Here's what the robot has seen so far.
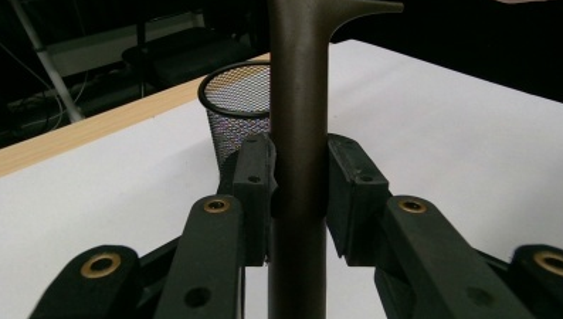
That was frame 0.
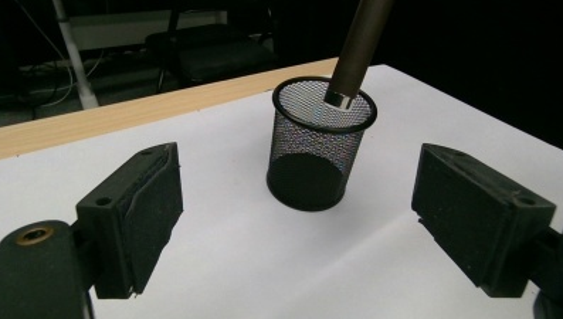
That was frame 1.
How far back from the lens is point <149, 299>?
Around 217 mm
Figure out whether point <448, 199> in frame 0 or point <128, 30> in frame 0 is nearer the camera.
Point <448, 199> in frame 0
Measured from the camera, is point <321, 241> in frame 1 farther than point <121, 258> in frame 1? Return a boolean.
True
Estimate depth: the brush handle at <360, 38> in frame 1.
Around 175 mm
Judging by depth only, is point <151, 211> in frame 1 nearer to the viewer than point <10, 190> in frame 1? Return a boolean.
True
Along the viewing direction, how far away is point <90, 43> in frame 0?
Around 1387 mm
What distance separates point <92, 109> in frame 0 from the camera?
Around 1642 mm
